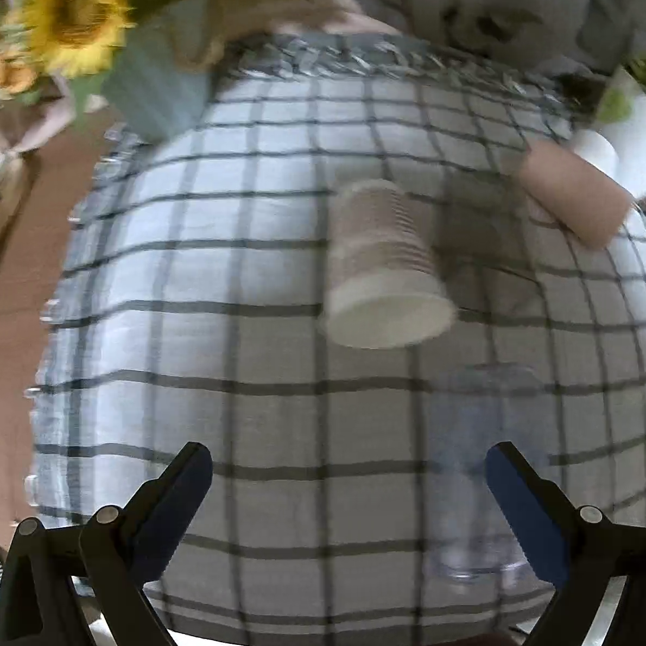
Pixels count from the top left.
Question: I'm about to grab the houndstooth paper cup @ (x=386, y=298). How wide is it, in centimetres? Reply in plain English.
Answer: The true width of the houndstooth paper cup @ (x=386, y=298) is 6.1 centimetres.

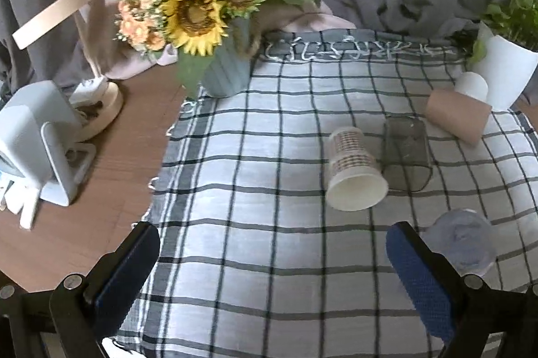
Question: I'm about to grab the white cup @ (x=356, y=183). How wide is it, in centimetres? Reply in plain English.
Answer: The true width of the white cup @ (x=356, y=183) is 6.0 centimetres.

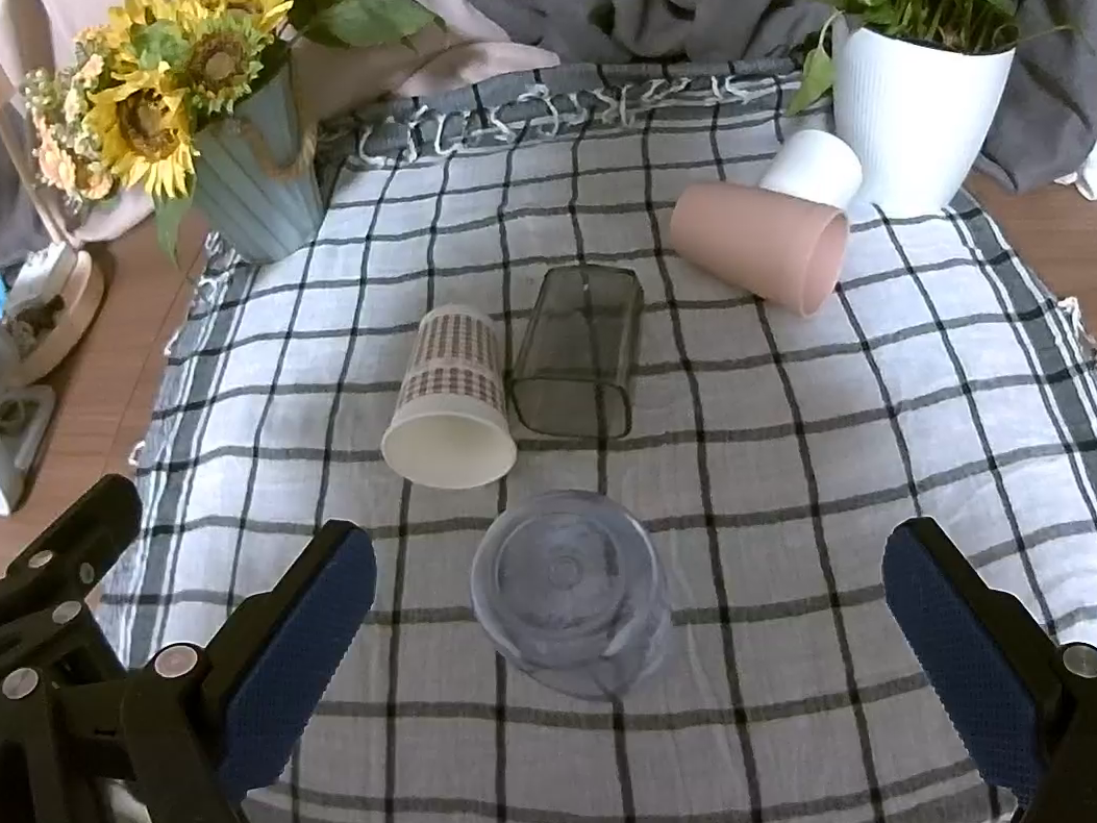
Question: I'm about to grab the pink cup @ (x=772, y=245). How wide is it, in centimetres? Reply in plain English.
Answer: The true width of the pink cup @ (x=772, y=245) is 6.6 centimetres.

